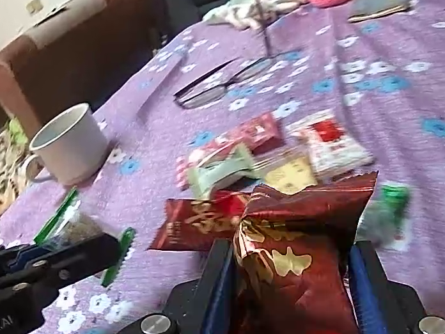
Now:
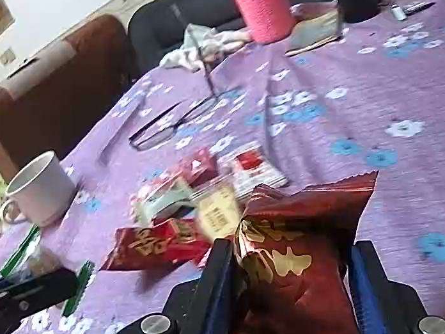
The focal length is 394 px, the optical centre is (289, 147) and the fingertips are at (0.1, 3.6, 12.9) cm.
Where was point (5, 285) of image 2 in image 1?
[40, 252]
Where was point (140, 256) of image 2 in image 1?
[199, 234]
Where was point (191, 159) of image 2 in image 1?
[254, 123]
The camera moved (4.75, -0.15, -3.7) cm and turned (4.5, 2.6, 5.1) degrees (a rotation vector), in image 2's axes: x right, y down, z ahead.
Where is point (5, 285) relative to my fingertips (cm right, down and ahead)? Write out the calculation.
In image 1: (40, 252)
Lens distortion: too large to triangulate
Depth ~ 17.8 cm
Right of the camera ~ -16.8 cm
Down from the camera ~ 8.1 cm
Offset = (right, down, depth) - fingertips = (-16.8, 8.1, 17.8) - (0.1, 3.6, 12.9) = (-16.9, 4.5, 4.9) cm
Between the fingers? no
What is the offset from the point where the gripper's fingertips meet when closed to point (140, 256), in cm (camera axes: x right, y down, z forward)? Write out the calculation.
In image 1: (199, 234)
Lens distortion: too large to triangulate
Depth ~ 26.3 cm
Right of the camera ~ -10.7 cm
Down from the camera ~ 7.9 cm
Offset = (right, down, depth) - fingertips = (-10.7, 7.9, 26.3) - (0.1, 3.6, 12.9) = (-10.8, 4.3, 13.4) cm
Between the fingers? no
